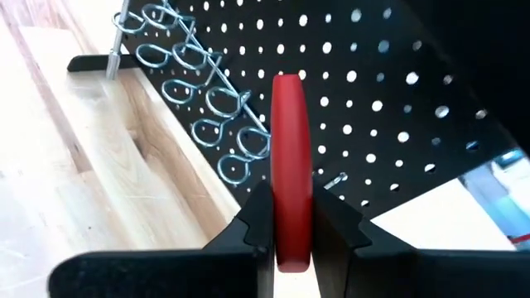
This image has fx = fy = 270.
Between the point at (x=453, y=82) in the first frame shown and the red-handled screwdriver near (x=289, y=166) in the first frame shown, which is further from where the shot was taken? the point at (x=453, y=82) in the first frame shown
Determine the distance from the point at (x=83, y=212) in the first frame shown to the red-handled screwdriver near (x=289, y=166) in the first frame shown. roughly 19.7 cm
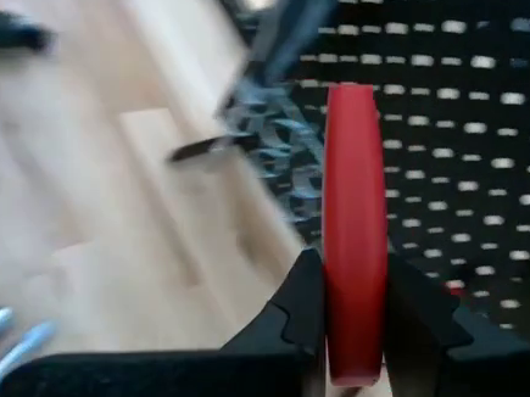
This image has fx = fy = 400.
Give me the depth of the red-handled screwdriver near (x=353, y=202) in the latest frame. roughly 8.8 cm
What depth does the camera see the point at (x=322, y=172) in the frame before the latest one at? roughly 20.7 cm
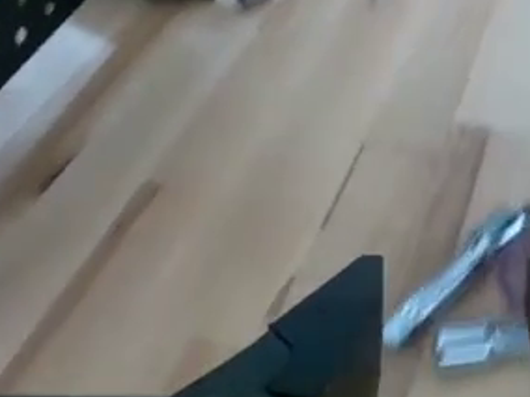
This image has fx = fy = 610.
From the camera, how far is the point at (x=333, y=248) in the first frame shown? roughly 7.2 cm
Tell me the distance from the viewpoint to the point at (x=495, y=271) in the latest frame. roughly 21.3 cm
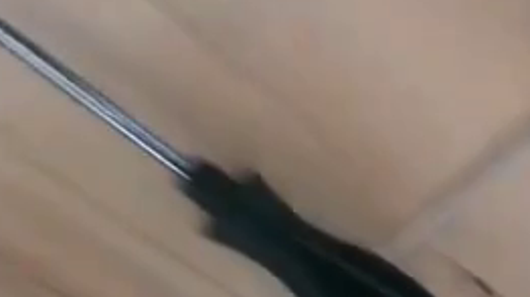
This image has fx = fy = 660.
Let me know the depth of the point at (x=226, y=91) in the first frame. roughly 23.2 cm
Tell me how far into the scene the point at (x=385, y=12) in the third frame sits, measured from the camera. roughly 34.6 cm
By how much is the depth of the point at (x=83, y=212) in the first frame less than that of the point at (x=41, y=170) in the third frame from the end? 12.0 cm
